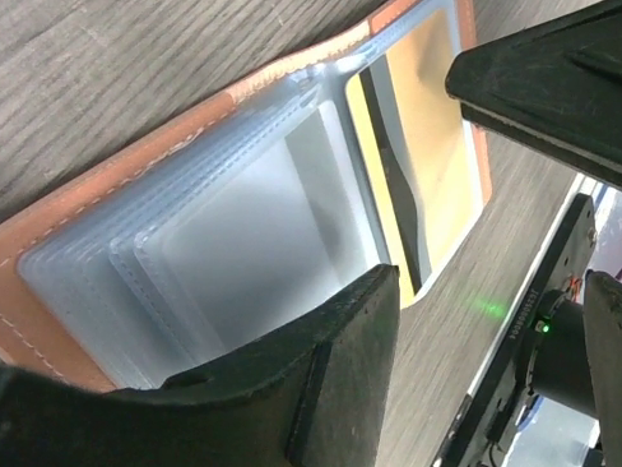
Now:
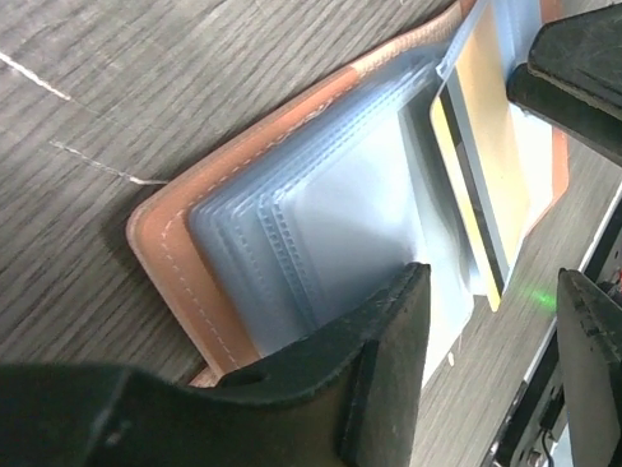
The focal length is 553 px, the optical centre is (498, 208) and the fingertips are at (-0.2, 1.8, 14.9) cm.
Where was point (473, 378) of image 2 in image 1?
[406, 396]
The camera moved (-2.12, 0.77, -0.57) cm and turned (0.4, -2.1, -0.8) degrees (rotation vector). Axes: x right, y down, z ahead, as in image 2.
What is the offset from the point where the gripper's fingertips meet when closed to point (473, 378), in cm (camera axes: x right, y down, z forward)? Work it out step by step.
In image 1: (406, 396)
Lens distortion: small
Corrected for the turn = (406, 396) rotated by (-0.4, 2.1, 0.8) degrees = (424, 398)
Parallax in x = 424 - 473 = -49 px
Pixels from centre = 424 - 498 = -74 px
Depth = (focal length × move right - pixels from centre × move ahead) / parallax = (553 × (-2.12) - (-74) × (-0.57)) / (-49) = (-1172.36 - 42.18) / (-49) = -1214.54 / (-49) = 24.8 cm
Right of the camera = (x - centre x) × depth / focal length = (473 - 498) × 24.8 / 553 = -1.1 cm
Down from the camera = (y - centre y) × depth / focal length = (378 - 208) × 24.8 / 553 = 7.6 cm
Offset = (right, down, depth) - fingertips = (-1.1, 7.6, 24.8) - (-0.2, 1.8, 14.9) = (-0.9, 5.8, 9.9) cm
If I closed now, would that point be between the fingertips? no
